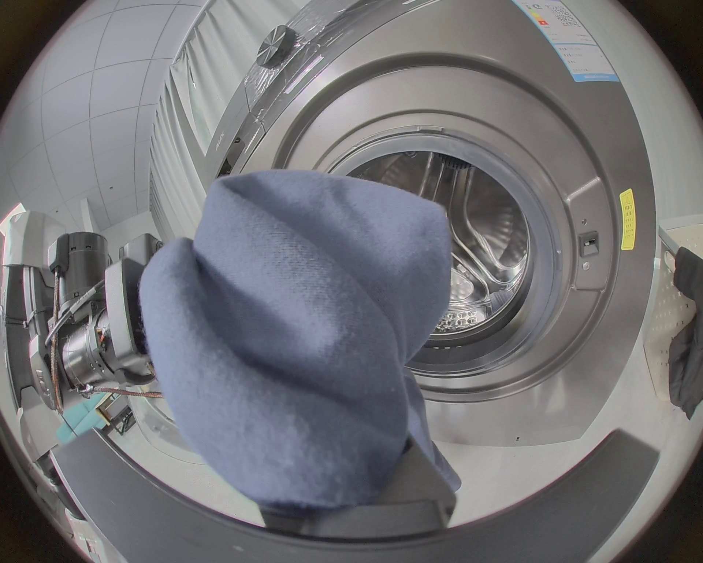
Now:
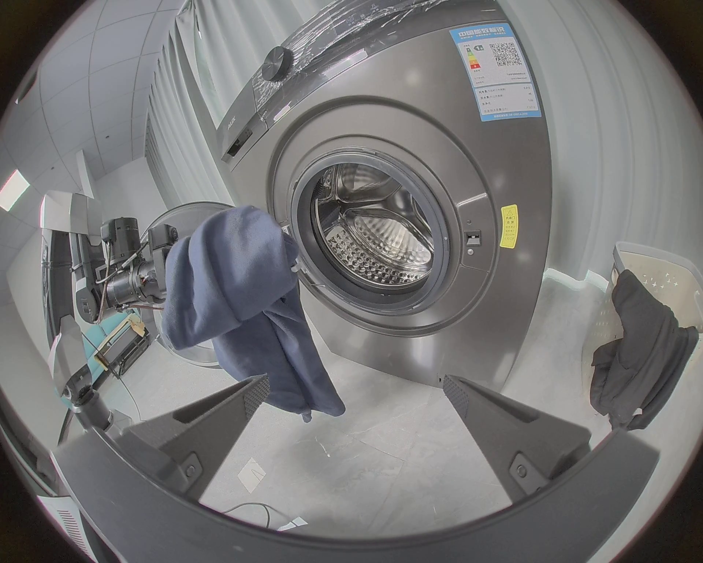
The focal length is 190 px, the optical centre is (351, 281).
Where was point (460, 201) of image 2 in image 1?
[570, 192]
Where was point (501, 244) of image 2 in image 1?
[622, 246]
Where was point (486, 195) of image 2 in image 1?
[599, 180]
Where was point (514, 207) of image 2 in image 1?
[630, 192]
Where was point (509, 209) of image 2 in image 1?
[626, 195]
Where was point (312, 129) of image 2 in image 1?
[331, 117]
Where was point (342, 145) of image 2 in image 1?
[382, 130]
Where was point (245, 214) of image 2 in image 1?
moved
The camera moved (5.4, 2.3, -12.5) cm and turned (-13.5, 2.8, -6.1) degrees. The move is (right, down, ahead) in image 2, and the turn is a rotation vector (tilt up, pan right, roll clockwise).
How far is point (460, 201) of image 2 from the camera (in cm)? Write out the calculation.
Match in image 1: (570, 192)
Lens distortion: too large to triangulate
Estimated depth ≈ 21.0 cm
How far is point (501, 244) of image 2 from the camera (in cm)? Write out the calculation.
Match in image 1: (622, 246)
Lens distortion: too large to triangulate
Estimated depth ≈ 20.2 cm
